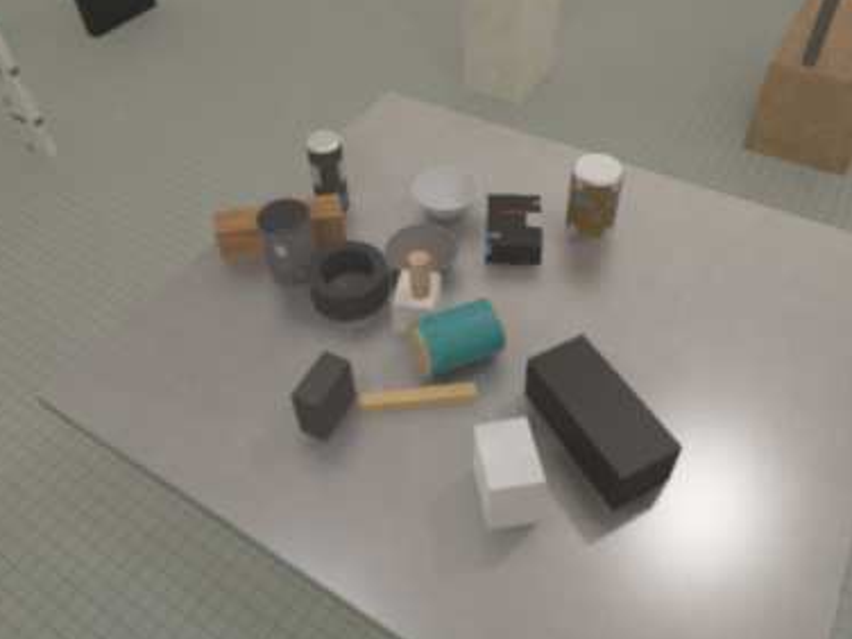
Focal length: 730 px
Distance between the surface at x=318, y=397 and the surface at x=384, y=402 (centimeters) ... 10cm
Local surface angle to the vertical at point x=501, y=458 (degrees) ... 90 degrees
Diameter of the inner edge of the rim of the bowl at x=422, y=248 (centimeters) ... 10cm
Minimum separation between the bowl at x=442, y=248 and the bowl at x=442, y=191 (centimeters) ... 2cm
